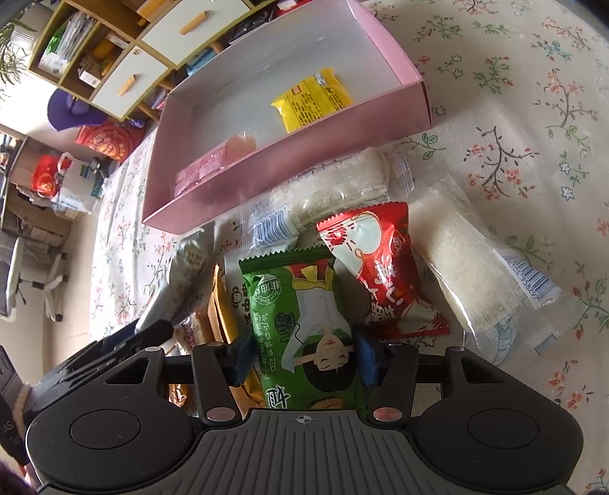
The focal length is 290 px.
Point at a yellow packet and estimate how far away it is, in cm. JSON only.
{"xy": [320, 95], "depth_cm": 18.7}
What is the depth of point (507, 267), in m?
0.094
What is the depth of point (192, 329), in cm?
19.8
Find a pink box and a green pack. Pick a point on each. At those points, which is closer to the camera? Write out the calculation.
Pink box: pixel (225, 100), depth ≈ 28.5 cm
Green pack: pixel (301, 330), depth ≈ 11.5 cm
Comparison: 11.5 < 28.5
Closer to the camera: green pack
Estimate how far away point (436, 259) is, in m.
0.121
